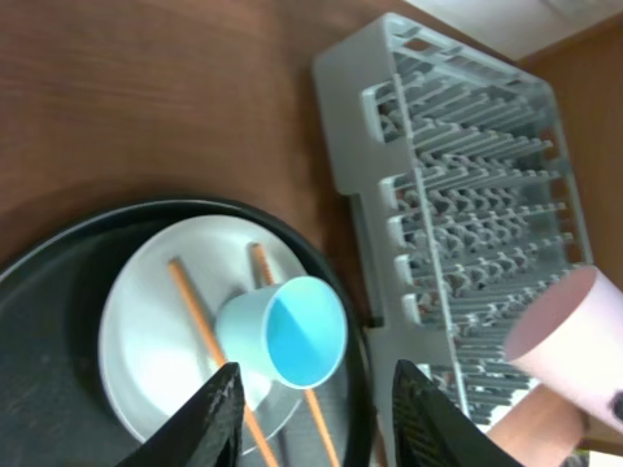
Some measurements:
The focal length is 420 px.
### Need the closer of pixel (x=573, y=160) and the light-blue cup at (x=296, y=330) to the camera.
the light-blue cup at (x=296, y=330)

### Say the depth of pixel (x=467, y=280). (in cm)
58.0 cm

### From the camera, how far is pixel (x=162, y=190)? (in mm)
347 mm

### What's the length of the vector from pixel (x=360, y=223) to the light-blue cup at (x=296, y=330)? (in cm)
17.3 cm

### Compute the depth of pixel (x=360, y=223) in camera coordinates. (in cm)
46.7 cm

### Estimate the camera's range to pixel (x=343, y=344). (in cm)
31.7 cm

